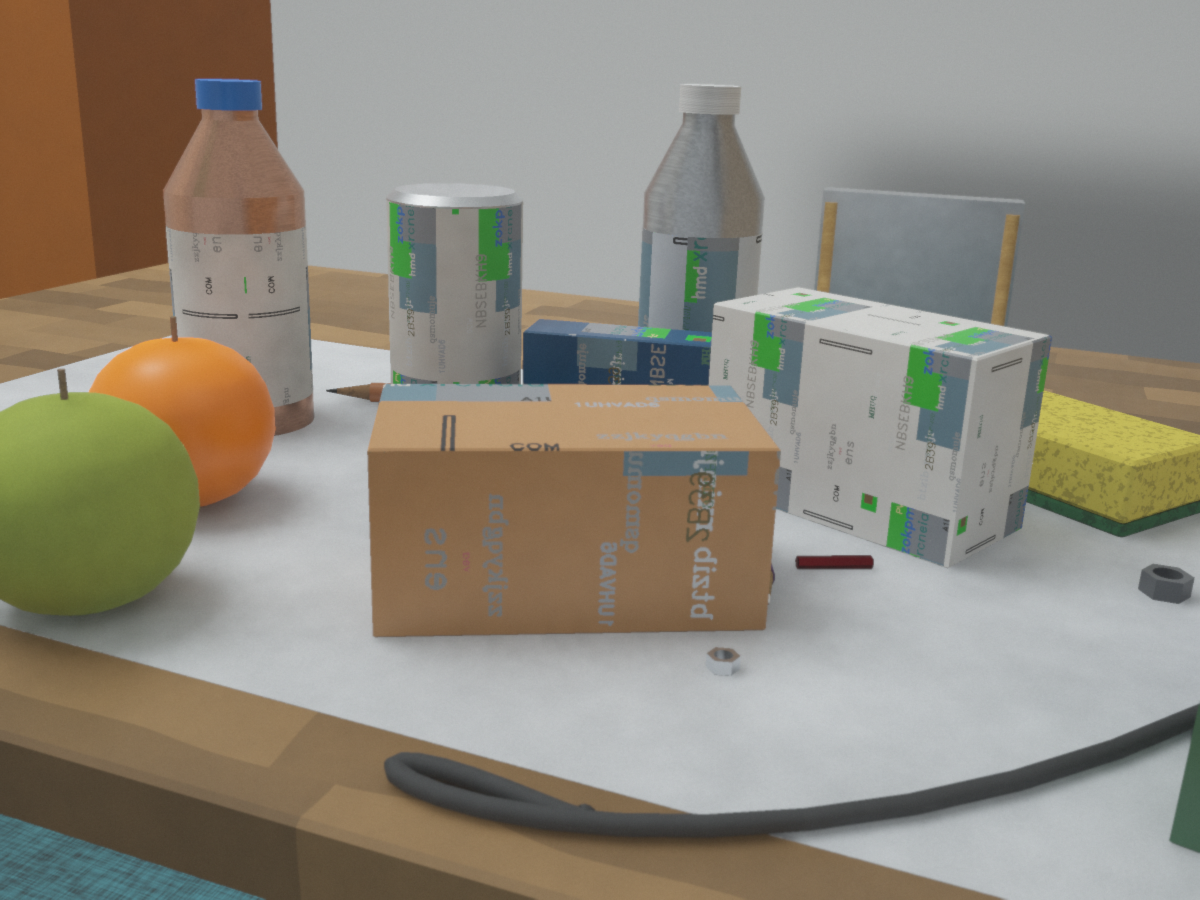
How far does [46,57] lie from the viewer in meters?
1.40

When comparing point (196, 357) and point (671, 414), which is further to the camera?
point (196, 357)

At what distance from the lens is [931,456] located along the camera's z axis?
0.46 m

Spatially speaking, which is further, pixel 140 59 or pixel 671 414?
pixel 140 59

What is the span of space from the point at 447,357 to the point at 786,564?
20.1 cm

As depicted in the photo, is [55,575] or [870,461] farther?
[870,461]

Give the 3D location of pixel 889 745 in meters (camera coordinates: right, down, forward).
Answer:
(0.084, 0.086, 0.347)

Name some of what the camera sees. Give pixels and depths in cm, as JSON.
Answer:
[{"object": "can", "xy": [455, 284], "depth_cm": 56.1}]

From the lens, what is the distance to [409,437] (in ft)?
1.28

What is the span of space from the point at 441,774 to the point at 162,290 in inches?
27.98

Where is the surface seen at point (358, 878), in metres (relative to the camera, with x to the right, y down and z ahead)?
(-0.061, 0.109, 0.302)

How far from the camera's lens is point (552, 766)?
13.03 inches

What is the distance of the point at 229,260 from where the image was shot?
56.3cm

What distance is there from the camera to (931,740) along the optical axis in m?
0.35

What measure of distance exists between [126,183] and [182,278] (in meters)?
1.03

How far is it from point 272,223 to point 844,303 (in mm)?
271

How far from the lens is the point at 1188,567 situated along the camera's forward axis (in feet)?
1.57

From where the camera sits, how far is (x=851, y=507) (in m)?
0.49
